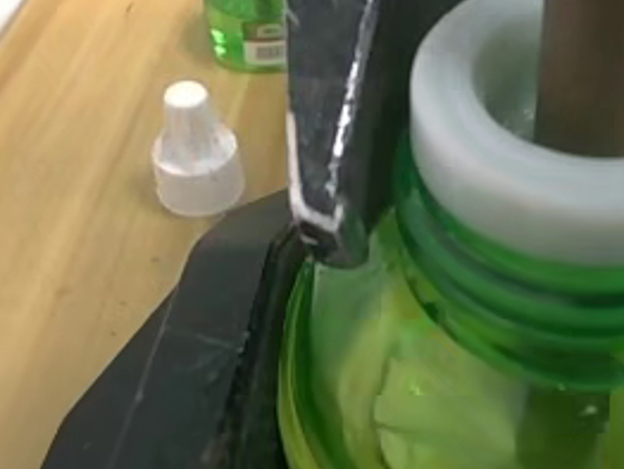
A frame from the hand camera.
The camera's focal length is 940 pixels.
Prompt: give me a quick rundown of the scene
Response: A green see-through bottle with a white ring at its neck and a dark rod in its opening is close to the camera, next to the black gripper parts. A small white cap sits on a wood-look surface to the left. Part of another green container shows at the top.

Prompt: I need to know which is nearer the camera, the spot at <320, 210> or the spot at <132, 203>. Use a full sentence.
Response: Weighing the spot at <320, 210> against the spot at <132, 203> for camera distance, the nearer is the spot at <320, 210>.

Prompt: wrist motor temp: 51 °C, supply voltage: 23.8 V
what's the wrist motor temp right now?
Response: The wrist motor is at 51 °C.

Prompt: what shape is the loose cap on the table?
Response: It has a wide round base with a narrower, tapered top.

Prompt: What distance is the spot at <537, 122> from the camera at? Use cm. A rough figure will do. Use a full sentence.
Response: The depth of the spot at <537, 122> is 6 cm.

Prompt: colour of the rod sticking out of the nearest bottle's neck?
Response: dark brown

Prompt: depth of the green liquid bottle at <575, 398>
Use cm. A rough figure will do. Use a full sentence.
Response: The image puts the green liquid bottle at <575, 398> at a depth of 6 cm.

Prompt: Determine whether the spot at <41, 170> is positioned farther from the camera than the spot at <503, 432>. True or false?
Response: true

